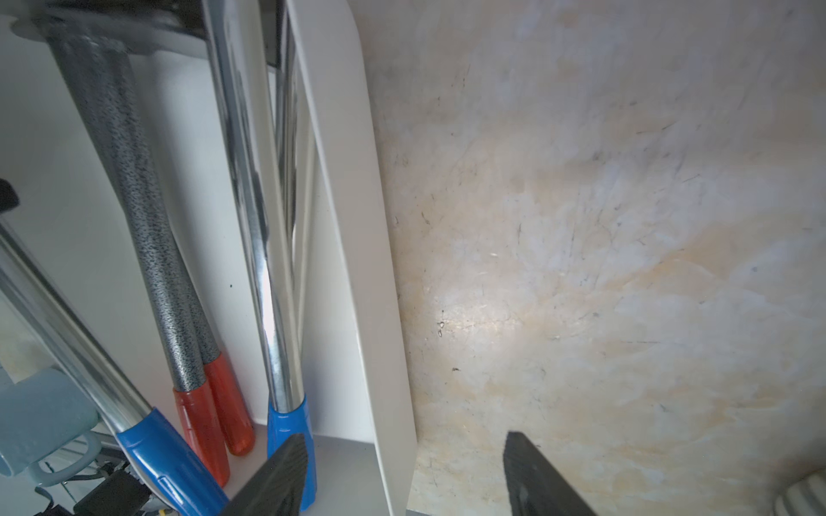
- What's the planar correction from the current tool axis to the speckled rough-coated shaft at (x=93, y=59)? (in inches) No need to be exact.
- left: 7 inches, up: 4 inches
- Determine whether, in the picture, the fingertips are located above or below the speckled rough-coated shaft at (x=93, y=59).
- below
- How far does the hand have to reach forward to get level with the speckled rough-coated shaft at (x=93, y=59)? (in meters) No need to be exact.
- approx. 0.13 meters
